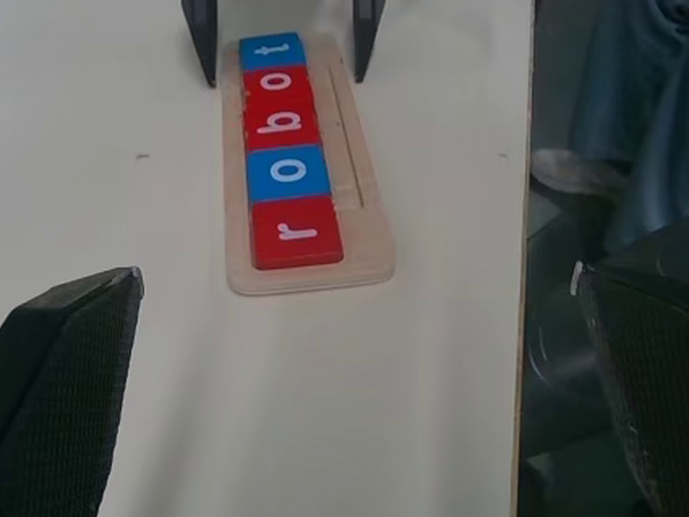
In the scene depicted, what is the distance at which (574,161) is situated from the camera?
1132mm

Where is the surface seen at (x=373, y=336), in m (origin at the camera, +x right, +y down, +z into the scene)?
(0.009, 0.026, 0.214)

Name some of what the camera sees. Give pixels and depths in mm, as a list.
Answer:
- letter blocks (279, 146): 263 mm

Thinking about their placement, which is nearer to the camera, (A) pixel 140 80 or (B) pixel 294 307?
(B) pixel 294 307

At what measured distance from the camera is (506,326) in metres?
0.217

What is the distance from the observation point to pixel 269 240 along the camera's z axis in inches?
9.07

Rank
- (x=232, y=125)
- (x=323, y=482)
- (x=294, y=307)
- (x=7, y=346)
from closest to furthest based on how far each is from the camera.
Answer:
1. (x=7, y=346)
2. (x=323, y=482)
3. (x=294, y=307)
4. (x=232, y=125)

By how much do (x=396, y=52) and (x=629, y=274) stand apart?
25.4 cm

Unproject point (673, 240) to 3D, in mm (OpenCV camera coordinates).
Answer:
(211, -12, 419)

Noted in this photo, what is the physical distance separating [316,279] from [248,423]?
0.057 m

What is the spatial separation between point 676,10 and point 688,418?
3.481 ft

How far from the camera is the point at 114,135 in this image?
28.1cm

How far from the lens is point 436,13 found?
1.155 ft

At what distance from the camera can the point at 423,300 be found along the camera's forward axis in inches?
8.80

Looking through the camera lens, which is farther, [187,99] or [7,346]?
[187,99]

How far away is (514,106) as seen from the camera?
0.298m

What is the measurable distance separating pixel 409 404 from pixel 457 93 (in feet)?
0.545

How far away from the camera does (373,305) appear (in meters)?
0.221
